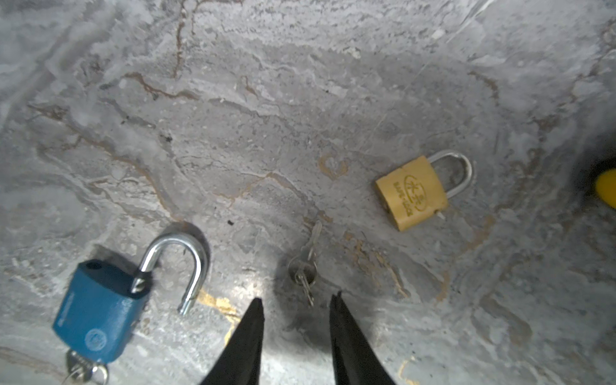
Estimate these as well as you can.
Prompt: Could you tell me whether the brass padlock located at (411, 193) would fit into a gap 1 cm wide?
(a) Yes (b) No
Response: b

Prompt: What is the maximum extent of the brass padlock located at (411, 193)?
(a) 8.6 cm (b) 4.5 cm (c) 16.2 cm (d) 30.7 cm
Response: b

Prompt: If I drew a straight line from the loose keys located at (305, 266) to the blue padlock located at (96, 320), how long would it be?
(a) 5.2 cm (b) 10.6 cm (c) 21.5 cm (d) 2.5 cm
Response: b

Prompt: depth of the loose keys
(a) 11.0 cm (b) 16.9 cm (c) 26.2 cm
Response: a

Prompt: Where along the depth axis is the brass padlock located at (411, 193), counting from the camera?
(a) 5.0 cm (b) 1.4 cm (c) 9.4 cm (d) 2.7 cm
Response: c

